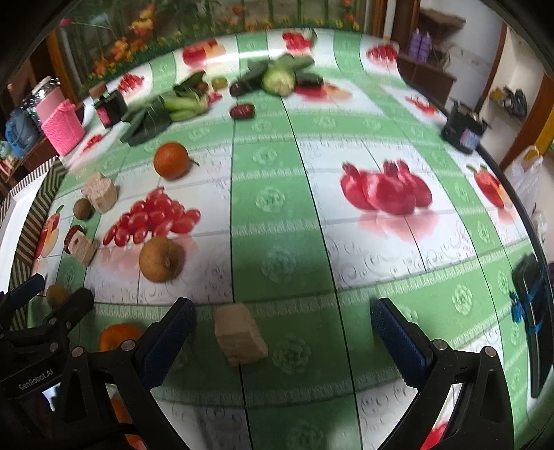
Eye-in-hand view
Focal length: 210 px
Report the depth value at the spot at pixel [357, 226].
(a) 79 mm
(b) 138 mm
(b)

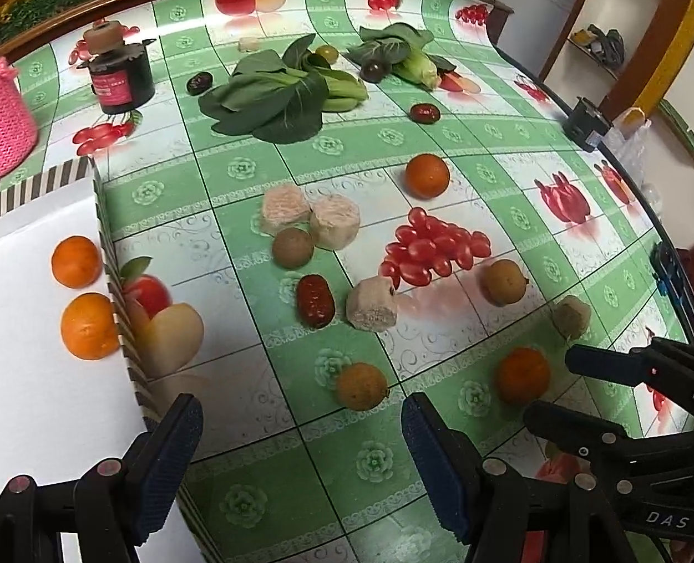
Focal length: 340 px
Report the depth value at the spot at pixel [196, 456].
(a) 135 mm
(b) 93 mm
(a)

